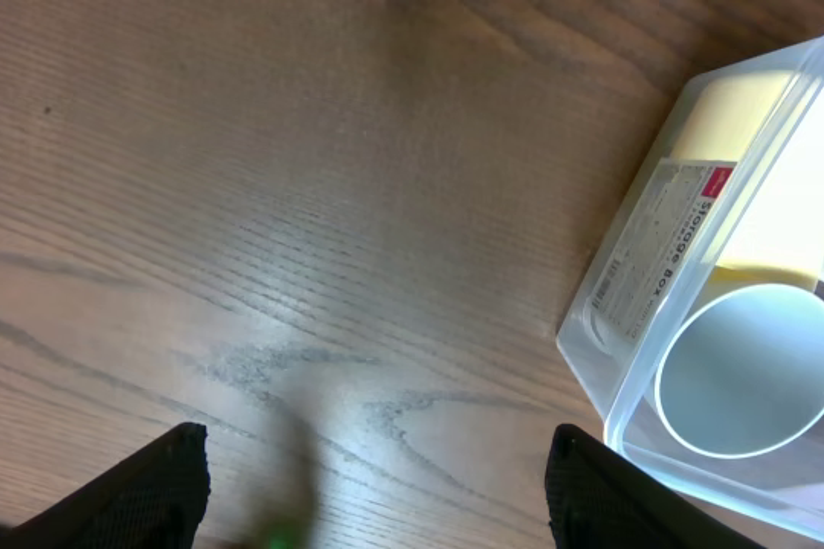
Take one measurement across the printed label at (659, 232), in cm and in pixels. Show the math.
True span ~ 7.8 cm
Edge pixels: (611, 325), (697, 162)
Span in the image = sqrt((697 - 611)**2 + (325 - 162)**2) = 184 px
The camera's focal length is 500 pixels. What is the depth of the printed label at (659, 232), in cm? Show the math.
Distance from the camera = focal length * true span / span in the image = 500 * 7.8 / 184 = 21.2 cm
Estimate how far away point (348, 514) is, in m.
0.324
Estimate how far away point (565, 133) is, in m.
0.257
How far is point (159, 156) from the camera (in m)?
0.261
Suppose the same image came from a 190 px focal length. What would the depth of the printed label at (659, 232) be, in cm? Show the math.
Distance from the camera = focal length * true span / span in the image = 190 * 7.8 / 184 = 8.1 cm
